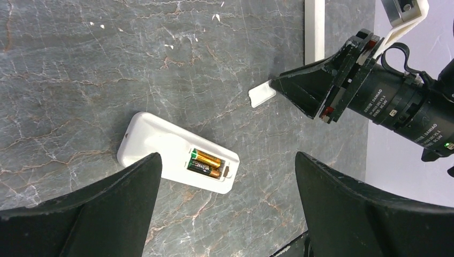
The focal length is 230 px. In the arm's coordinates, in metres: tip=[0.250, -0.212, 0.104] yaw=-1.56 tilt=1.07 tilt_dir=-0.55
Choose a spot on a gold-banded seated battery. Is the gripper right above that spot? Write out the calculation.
Gold-banded seated battery: pixel (197, 167)
Spot straight below the gripper: (169, 148)
Error right in the image ≈ 0.032 m
Error up in the image ≈ -0.022 m
Image right, in the arm's axes = (cos(yaw), sin(yaw)) = (cos(-1.56), sin(-1.56)) = (0.011, -1.000)
Image up, in the arm's axes = (-sin(yaw), cos(yaw)) = (1.000, 0.011)
Move = error right × image right + error up × image up = 0.032 × (0.011, -1.000) + (-0.022) × (1.000, 0.011) = (-0.022, -0.032) m
Goal = tip + move = (0.250, -0.212) + (-0.022, -0.032) = (0.228, -0.244) m
Length of the move = √((-0.022)² + (-0.032)²) = 0.039 m
Lined up (within 0.02 m)? 0.039 ≥ 0.02, so no
